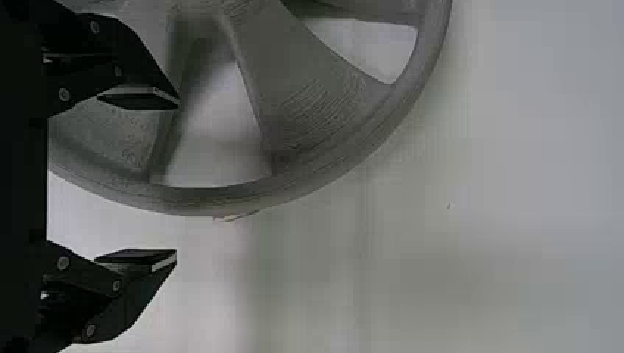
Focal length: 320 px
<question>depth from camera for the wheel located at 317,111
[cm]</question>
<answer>19.5cm.</answer>
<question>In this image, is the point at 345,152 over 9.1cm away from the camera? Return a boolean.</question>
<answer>True</answer>
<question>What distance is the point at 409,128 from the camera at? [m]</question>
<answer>0.220m.</answer>
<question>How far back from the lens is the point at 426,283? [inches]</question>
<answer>8.2in.</answer>
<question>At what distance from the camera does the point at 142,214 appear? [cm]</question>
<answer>20.9cm.</answer>
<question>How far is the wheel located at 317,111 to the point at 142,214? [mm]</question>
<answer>133mm.</answer>
